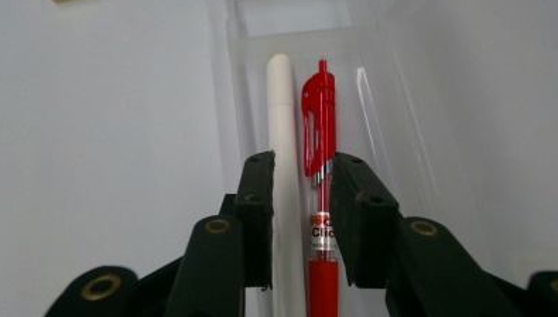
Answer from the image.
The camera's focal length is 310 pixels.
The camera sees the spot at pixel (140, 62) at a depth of 157 mm.
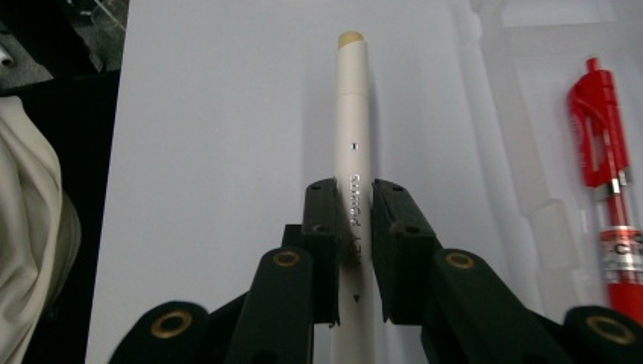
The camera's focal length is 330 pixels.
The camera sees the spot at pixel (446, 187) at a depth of 134 mm.
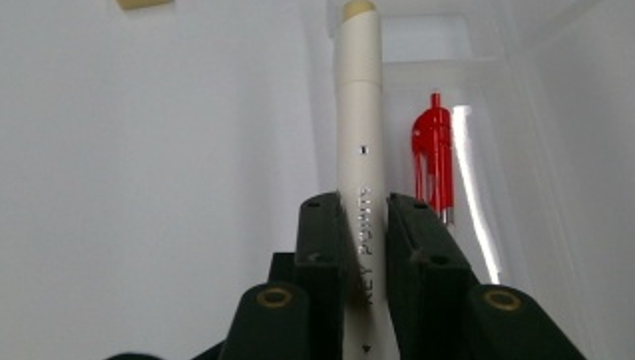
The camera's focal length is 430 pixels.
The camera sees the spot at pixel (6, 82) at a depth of 189 mm.
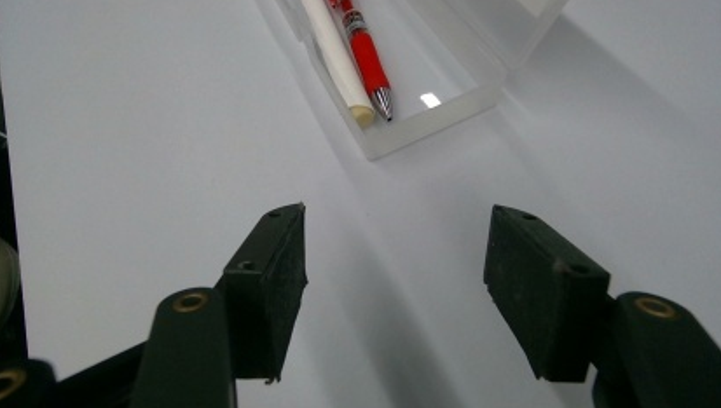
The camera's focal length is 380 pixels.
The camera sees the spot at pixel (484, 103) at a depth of 177 mm.
